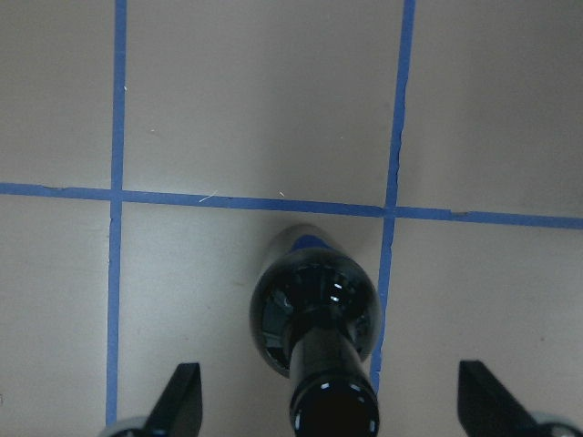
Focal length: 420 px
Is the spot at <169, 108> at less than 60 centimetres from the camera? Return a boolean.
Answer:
true
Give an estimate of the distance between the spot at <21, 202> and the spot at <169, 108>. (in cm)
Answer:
About 15.6 centimetres apart.
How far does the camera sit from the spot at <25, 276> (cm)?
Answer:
Somewhere near 37.7 centimetres.
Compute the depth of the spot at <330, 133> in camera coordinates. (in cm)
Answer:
I'd estimate 36.7 centimetres.
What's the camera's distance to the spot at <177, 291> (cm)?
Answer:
Depth: 38.0 centimetres.
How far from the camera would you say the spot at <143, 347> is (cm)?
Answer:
Roughly 38.5 centimetres from the viewpoint.
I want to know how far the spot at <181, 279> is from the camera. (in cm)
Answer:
It's about 37.9 centimetres away.
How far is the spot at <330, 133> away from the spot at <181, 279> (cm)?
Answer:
18.5 centimetres or so.
